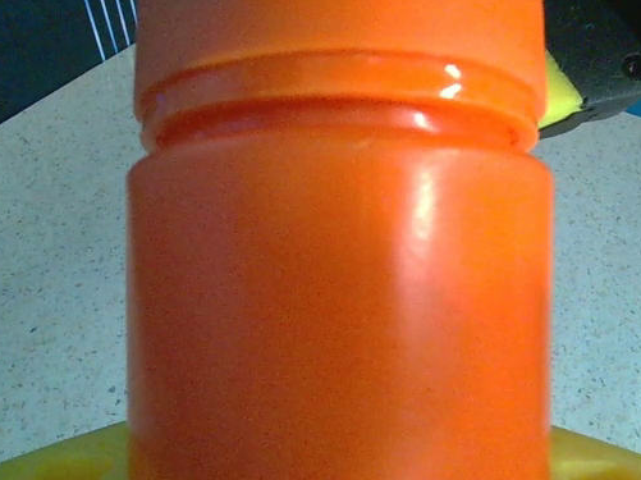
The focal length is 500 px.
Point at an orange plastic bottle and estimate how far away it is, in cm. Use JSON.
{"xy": [339, 219], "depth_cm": 4.7}
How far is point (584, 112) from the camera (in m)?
0.11
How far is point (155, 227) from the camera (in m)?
0.05
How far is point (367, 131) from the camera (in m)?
0.05
